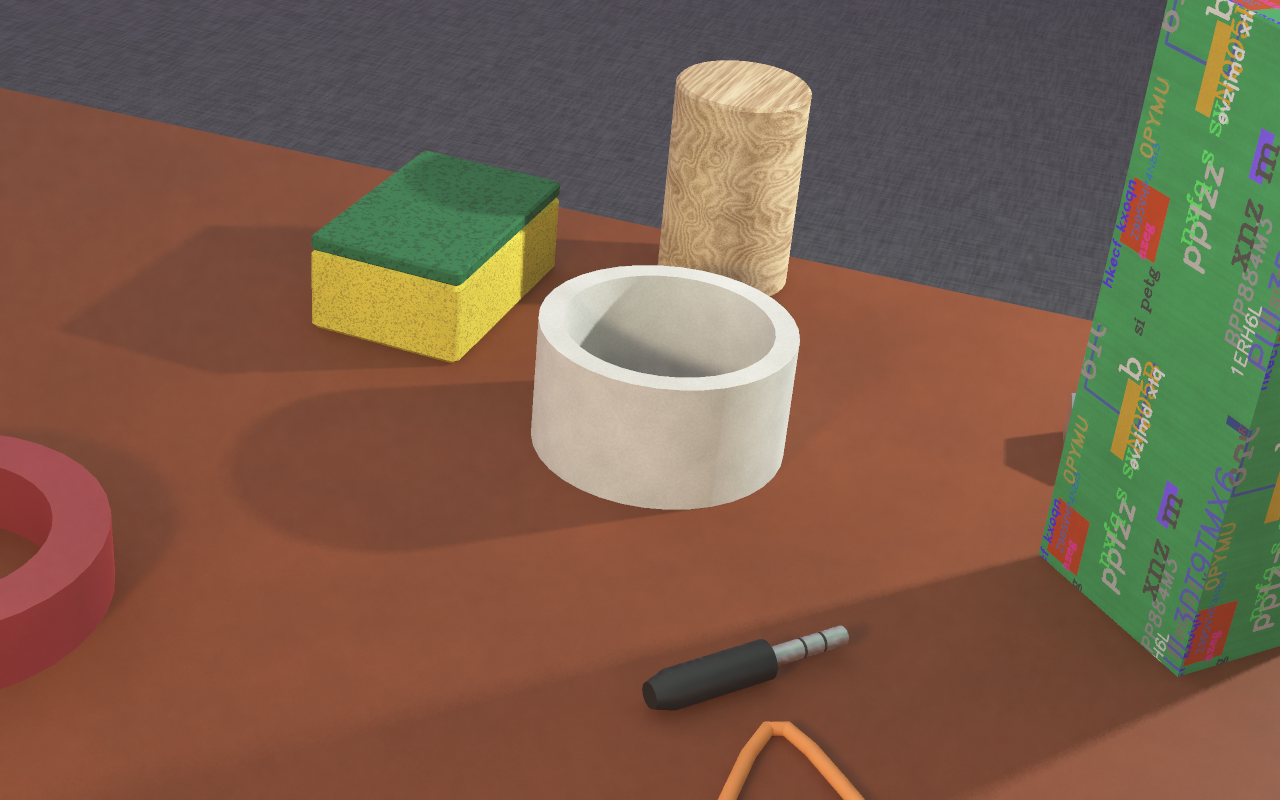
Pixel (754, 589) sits 62.1 cm from the camera.
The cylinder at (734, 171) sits 76.4 cm from the camera.
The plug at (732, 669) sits 56.6 cm from the camera.
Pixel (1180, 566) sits 58.9 cm from the camera.
